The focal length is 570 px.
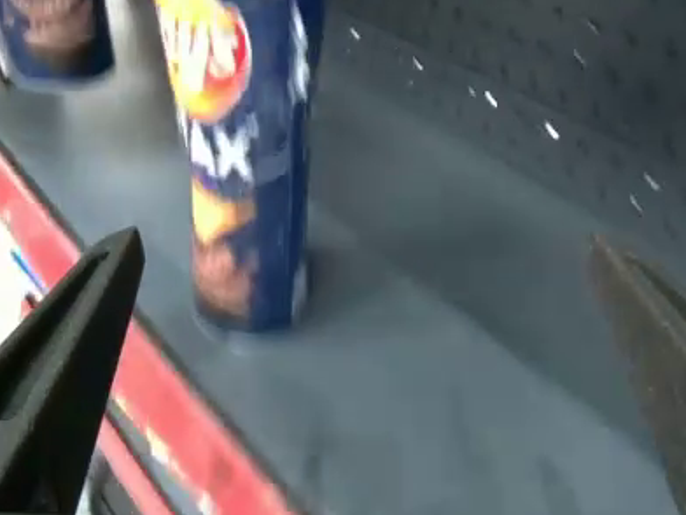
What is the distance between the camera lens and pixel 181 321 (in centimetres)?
32.1

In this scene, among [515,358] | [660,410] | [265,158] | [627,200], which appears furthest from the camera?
[627,200]

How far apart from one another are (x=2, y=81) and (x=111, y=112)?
0.120 m

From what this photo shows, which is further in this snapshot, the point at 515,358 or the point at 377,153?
the point at 377,153

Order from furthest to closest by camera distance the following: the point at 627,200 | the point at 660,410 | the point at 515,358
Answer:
the point at 627,200, the point at 515,358, the point at 660,410

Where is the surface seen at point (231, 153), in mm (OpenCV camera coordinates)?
(-45, -42, 231)

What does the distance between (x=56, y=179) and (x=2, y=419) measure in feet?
1.189

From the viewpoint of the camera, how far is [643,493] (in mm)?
269

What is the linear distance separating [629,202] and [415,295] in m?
0.168

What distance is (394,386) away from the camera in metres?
0.302

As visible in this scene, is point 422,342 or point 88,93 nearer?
point 422,342

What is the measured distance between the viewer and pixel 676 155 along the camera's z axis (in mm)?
359

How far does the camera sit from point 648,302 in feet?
0.334

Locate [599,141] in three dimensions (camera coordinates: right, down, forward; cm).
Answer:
(17.3, -7.9, 39.1)

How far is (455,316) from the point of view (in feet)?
1.115

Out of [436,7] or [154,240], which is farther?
[436,7]

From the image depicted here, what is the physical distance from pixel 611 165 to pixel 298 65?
26.7 centimetres

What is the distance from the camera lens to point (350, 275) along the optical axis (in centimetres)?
35.8

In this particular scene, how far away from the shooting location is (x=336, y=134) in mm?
473

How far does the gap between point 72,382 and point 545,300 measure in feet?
1.034

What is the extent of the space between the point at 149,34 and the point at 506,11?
1.137 ft

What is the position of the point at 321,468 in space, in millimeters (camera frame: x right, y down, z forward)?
(-10, 99, 266)

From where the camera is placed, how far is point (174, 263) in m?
0.349
